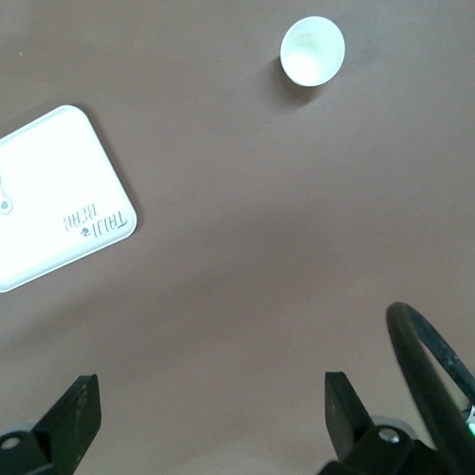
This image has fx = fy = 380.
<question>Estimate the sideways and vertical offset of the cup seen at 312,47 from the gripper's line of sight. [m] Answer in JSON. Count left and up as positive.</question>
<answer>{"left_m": -0.106, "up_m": 0.258}</answer>
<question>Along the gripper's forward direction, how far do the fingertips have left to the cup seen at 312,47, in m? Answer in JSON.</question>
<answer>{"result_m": 0.334}</answer>
